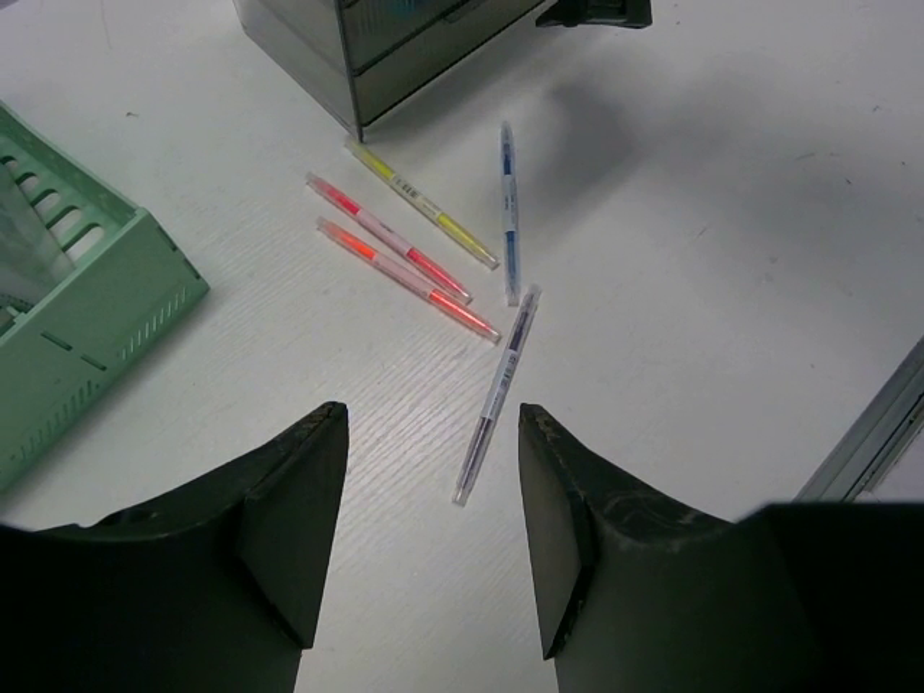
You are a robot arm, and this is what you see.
- the blue pen at (508,176) left or right of hand: Right.
- jaw tip to the pink-red pen at (370,223) distance: 279 millimeters.
- the blue pen at (508,176) distance along gripper axis: 284 millimeters.
